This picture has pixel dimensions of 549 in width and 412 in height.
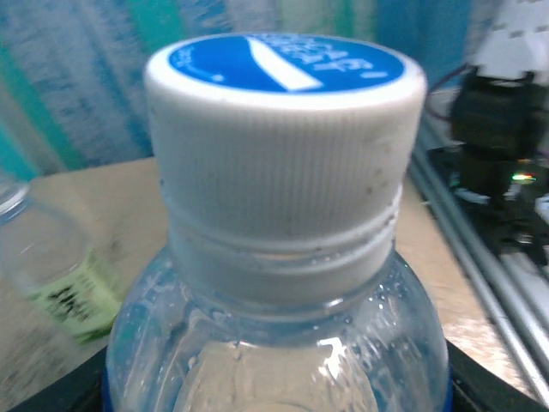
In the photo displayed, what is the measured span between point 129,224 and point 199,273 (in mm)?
487

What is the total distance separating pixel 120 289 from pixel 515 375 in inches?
14.00

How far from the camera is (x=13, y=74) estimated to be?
0.62 metres

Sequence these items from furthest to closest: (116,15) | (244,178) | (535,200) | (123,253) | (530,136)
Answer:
1. (116,15)
2. (123,253)
3. (535,200)
4. (530,136)
5. (244,178)

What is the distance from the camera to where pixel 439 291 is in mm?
330

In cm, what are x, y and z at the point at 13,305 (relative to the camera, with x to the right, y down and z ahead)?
(-33.7, 12.6, 42.4)

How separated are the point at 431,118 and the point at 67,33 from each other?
2.141 feet

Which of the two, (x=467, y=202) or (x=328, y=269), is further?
(x=467, y=202)

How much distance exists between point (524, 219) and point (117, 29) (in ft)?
2.19

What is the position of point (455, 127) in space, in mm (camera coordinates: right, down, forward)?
(190, -84, 352)

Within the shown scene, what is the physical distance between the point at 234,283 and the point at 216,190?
19mm

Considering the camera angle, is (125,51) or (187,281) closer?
(187,281)

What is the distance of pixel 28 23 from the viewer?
569mm

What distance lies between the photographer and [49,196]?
2.046ft

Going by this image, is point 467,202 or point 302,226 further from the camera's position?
point 467,202

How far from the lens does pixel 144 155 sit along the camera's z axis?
0.74 m

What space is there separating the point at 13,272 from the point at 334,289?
11.55 inches

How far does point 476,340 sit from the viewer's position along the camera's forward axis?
28.8 centimetres

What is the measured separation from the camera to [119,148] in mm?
725

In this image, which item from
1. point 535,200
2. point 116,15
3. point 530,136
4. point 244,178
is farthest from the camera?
point 116,15

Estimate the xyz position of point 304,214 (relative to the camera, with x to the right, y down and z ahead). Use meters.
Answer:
(0.005, 0.001, 0.060)

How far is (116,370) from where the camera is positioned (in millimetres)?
61

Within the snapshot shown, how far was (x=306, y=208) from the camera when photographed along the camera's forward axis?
0.195ft
